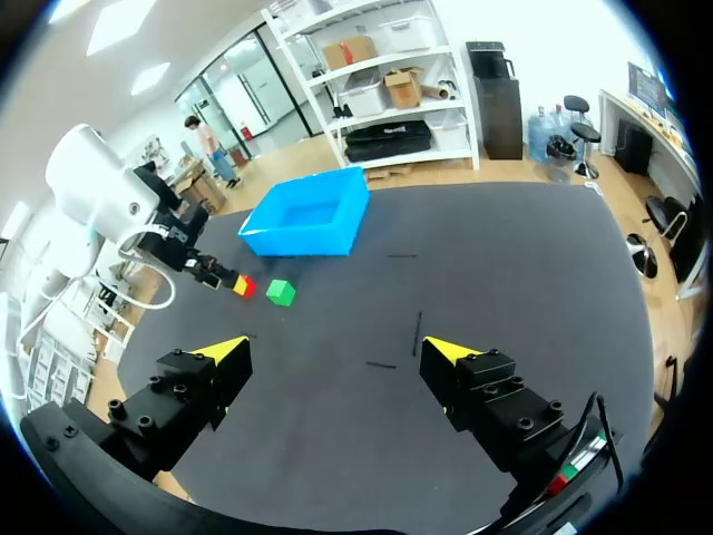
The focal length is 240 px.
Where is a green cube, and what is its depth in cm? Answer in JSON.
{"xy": [281, 292], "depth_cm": 35.0}
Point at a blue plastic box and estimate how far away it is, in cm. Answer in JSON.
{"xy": [305, 216], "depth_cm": 51.0}
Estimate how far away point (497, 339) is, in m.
0.214
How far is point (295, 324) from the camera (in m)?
0.336
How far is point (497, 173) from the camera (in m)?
1.412
